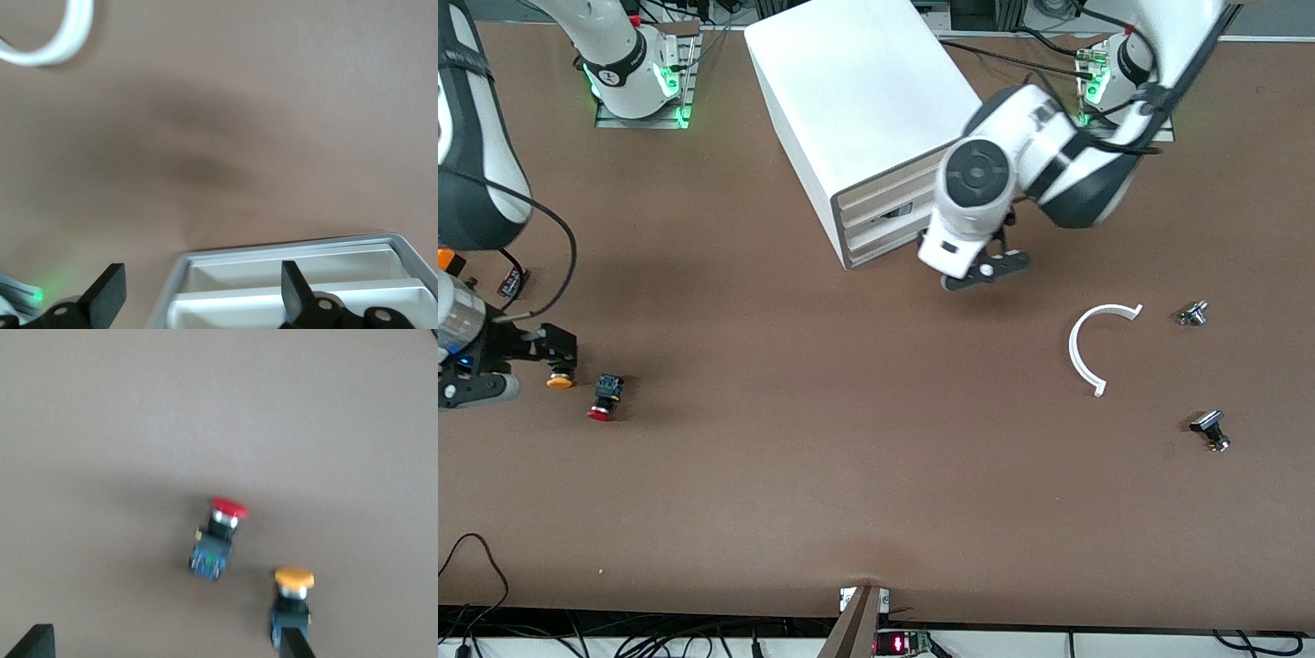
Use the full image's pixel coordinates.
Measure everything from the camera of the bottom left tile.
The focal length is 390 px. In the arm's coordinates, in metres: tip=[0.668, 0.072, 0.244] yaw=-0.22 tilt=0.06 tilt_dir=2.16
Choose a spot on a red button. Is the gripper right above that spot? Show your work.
Red button: at (216, 535)
Where the gripper would land: (194, 536)
Offset right in the picture ≈ 0.021 m
Offset up in the picture ≈ 0.005 m
Picture right, in the arm's axes = (cos(yaw), sin(yaw)) = (cos(-0.22), sin(-0.22)) = (0.976, -0.218)
Picture up, in the arm's axes = (-sin(yaw), cos(yaw)) = (0.218, 0.976)
Move = offset right × picture right + offset up × picture up = 0.021 × (0.976, -0.218) + 0.005 × (0.218, 0.976) = (0.022, 0.000) m
Goal = tip + move = (0.668, 0.072) + (0.022, 0.000) = (0.690, 0.072) m
Distance to move = √(0.022² + 0.000²) = 0.022 m
Lined up (within 0.02 m)? 0.022 ≥ 0.02, so no
